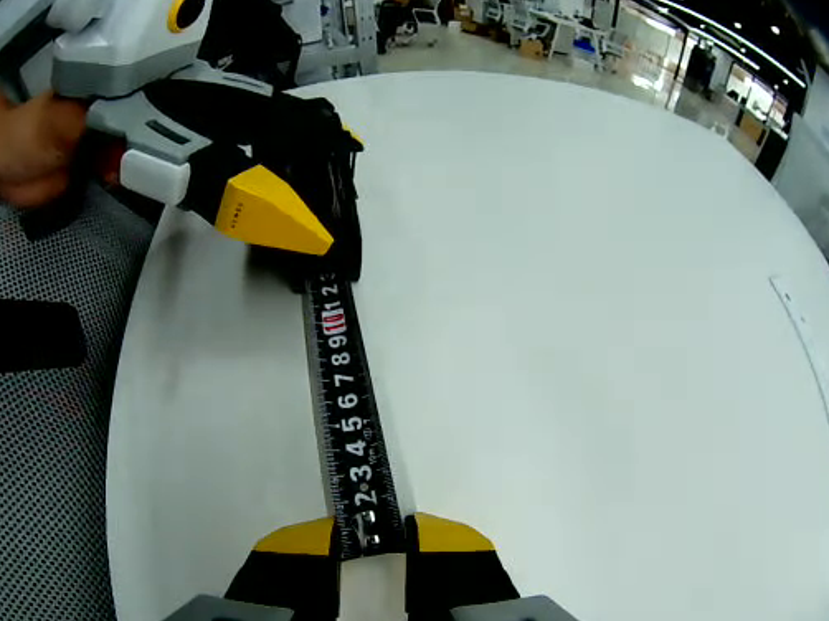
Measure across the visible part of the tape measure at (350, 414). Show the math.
Physical span ≈ 2.2 cm
Edge pixels: (316, 422), (374, 410)
Span in the image = √((374 − 316)² + (422 − 410)²) = 59 px
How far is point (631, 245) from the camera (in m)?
0.190
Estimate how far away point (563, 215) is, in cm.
20.4
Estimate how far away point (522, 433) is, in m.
0.140
